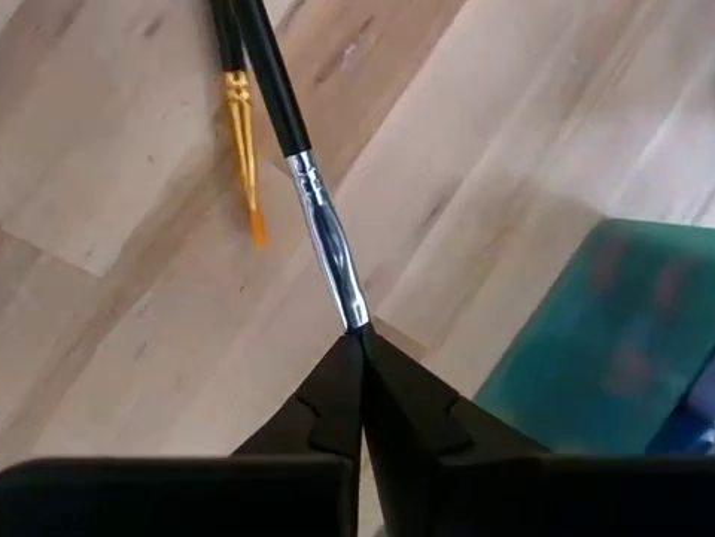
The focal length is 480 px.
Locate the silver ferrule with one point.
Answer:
(329,260)

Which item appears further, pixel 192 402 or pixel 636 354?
pixel 636 354

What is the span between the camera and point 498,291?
0.708 feet

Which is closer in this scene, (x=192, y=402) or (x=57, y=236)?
(x=57, y=236)

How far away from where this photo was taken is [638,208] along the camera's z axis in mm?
262

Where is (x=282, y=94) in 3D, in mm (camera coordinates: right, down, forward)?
(-17, -40, 109)

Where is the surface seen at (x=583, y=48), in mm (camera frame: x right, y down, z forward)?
(87, -85, 193)

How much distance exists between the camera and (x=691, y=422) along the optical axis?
0.628ft

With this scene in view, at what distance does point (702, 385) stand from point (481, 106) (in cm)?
13.7

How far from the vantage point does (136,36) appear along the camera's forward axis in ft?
0.34

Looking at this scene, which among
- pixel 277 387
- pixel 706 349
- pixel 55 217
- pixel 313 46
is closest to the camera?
pixel 55 217

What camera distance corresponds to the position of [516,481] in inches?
1.60

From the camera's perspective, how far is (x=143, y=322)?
0.13 metres

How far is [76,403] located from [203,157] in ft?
0.24

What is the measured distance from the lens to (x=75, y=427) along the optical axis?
0.409 feet

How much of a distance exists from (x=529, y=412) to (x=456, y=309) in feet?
0.19

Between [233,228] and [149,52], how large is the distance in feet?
0.16

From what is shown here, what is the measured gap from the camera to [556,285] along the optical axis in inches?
9.34
